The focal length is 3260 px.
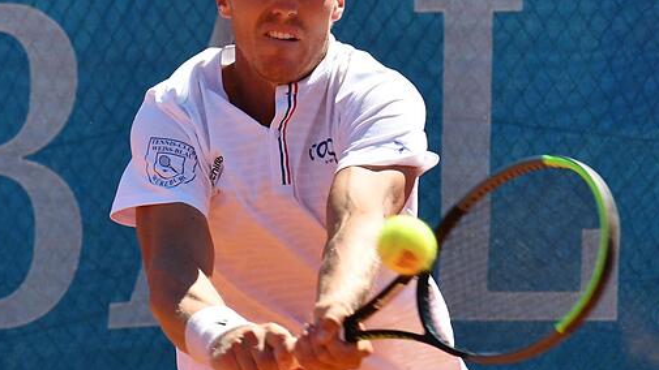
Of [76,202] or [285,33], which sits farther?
[76,202]

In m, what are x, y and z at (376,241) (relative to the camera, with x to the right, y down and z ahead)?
(0.08, 0.10, 5.51)

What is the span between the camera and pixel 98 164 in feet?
36.7

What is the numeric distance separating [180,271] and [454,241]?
4073 millimetres

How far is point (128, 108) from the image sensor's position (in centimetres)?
1120

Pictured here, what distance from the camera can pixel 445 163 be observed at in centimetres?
1069

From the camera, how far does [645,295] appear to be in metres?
10.3

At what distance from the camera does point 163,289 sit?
19.1ft

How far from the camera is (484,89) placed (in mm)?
10699

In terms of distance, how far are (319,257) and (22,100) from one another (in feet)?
17.9

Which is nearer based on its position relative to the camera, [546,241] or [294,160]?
[294,160]

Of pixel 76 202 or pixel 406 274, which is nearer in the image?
pixel 406 274

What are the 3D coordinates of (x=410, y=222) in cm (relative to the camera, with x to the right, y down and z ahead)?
(13, 6, 532)

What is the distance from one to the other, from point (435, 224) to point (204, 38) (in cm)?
109

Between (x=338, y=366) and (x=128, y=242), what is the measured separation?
592cm

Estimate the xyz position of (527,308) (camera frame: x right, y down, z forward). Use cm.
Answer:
(62, 39, 1018)

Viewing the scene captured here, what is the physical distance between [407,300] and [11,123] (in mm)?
5439

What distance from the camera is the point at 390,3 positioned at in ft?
35.6

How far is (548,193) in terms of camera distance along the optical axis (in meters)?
10.5

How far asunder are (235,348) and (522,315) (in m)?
5.04

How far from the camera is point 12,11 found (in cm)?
1149
